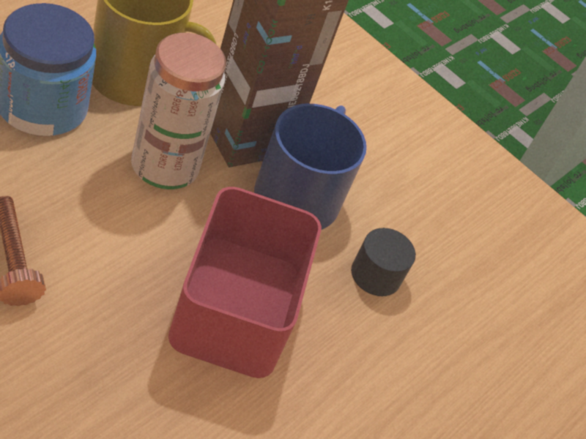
How far apart, point to point, are the jar at (178, 110) and the mug at (316, 148)? Roughly is fine.
About 18 cm apart.
Which is at a greater distance from the camera, the mug at (316, 148) or the bolt at (18, 276)?
The mug is more distant.
The spot at (17, 270) — depth? Roughly is fine.
I'd estimate 84 cm.
Quick one: the bin at (245, 282) nearer the lens than the spot at (220, 29)?
Yes.
For this photo, is the spot at (579, 44) or the jar at (178, 110) closer to the camera?
the jar at (178, 110)
Please report the distance between the lens and the spot at (83, 9). Roughly is fine.
111 cm or so.
Which one is farther, camera-wise: the spot at (519, 80) or the spot at (331, 72)?
I think the spot at (519, 80).
i need the depth for the spot at (365, 211)
Roughly is fine.
Maybe 103 cm.
